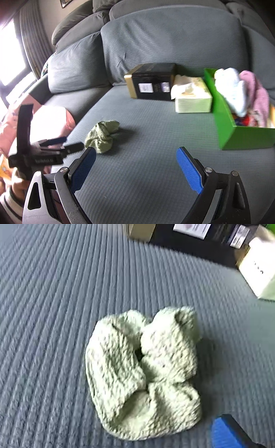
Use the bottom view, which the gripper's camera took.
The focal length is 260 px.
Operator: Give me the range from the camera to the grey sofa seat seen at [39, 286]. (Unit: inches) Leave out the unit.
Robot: 8.2
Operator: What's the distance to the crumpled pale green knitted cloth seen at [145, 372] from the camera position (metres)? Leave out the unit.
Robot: 0.160
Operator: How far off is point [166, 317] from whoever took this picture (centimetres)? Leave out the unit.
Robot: 16.0
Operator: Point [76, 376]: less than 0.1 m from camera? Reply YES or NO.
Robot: NO.
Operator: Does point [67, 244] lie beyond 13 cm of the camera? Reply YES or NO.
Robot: YES.
